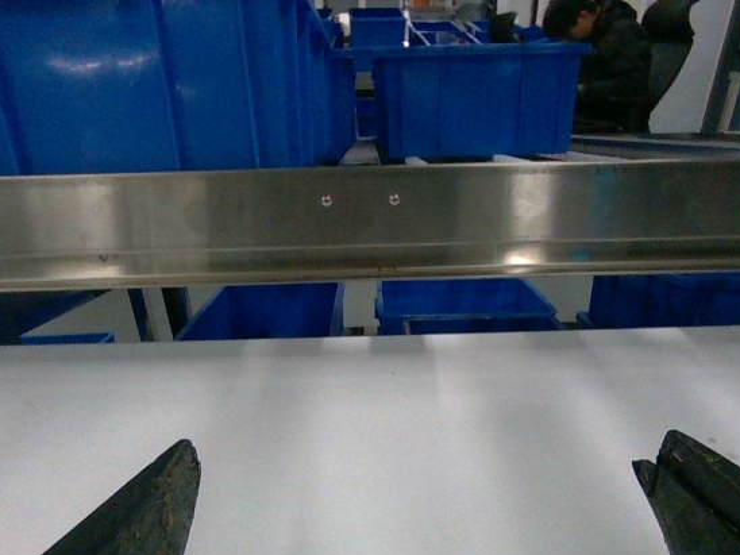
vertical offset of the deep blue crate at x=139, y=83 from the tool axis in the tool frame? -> 1.0 in up.
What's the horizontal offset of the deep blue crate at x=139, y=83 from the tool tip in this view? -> Maybe 7.6 in to the left.
